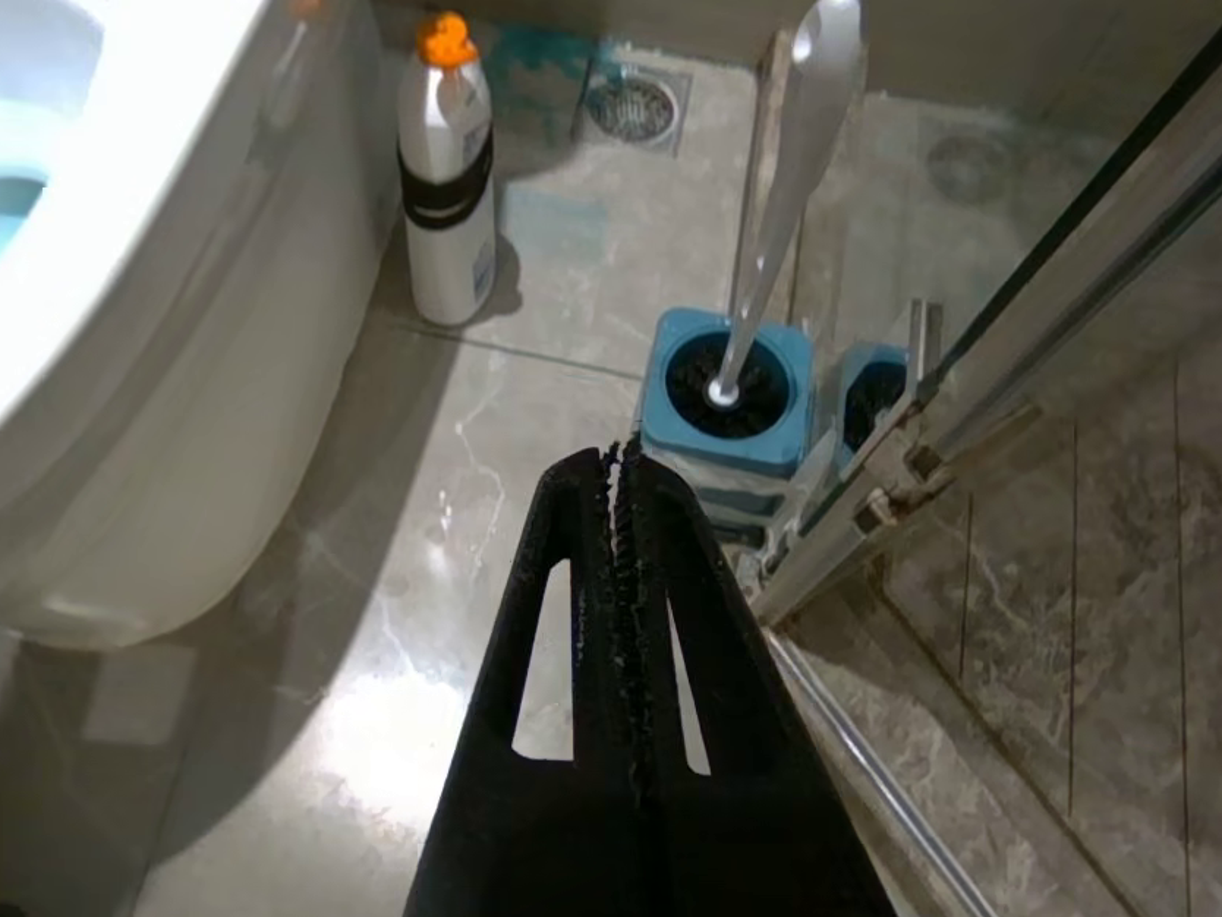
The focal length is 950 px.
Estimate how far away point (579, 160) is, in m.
0.81
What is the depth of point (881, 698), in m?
0.60
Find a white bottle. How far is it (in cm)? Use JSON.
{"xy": [449, 207], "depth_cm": 60.7}
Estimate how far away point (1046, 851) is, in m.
0.58
